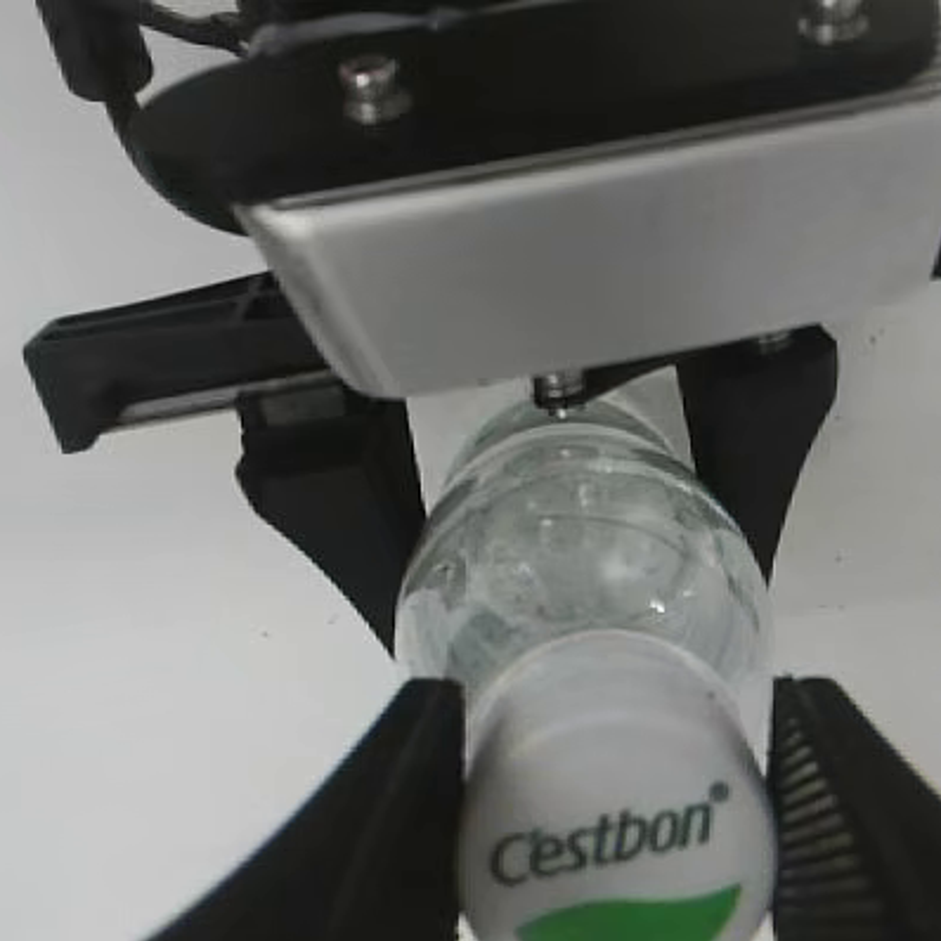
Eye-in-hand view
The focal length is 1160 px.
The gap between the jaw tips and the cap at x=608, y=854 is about 2 centimetres.
